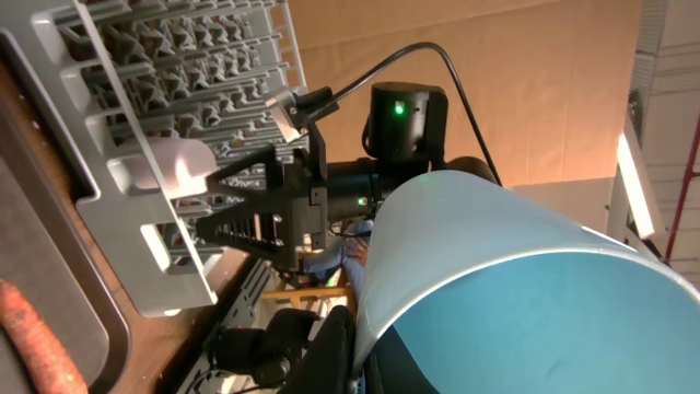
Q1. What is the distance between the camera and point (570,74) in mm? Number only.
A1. 777

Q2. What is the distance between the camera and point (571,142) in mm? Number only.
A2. 846

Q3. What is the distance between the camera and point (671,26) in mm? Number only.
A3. 2822

